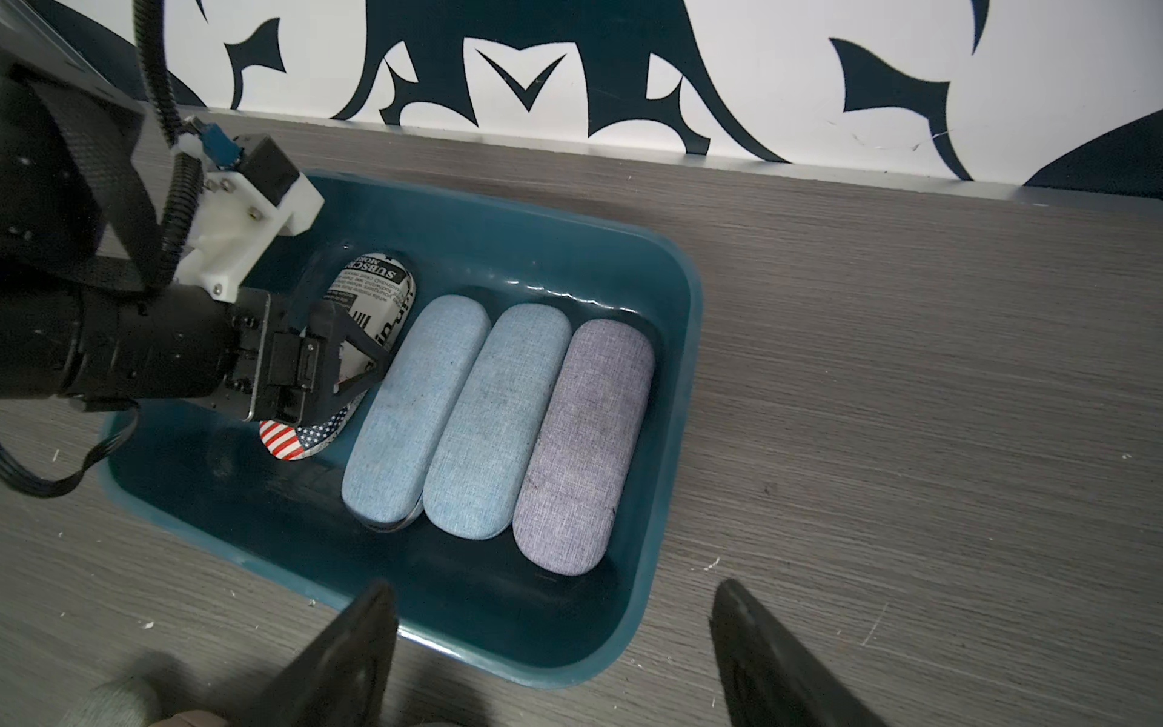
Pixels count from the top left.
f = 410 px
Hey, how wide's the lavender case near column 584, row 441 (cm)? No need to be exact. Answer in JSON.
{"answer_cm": 6}
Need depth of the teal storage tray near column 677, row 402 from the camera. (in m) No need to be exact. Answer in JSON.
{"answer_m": 0.22}
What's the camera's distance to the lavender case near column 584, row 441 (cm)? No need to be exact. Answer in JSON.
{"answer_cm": 25}
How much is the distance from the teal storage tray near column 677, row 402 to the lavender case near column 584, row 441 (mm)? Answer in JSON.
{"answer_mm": 60}
